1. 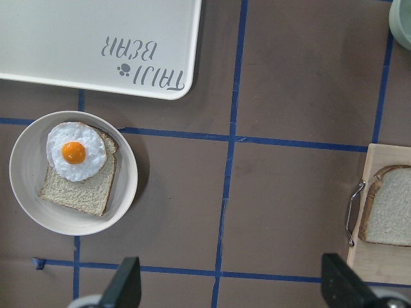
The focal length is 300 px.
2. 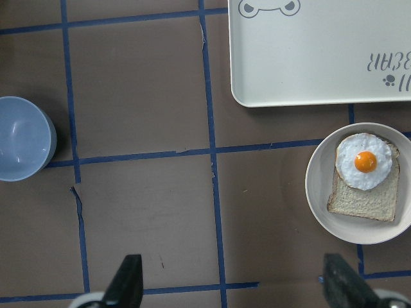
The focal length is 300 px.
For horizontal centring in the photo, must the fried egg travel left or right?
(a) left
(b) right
a

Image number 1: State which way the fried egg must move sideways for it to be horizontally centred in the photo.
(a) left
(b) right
b

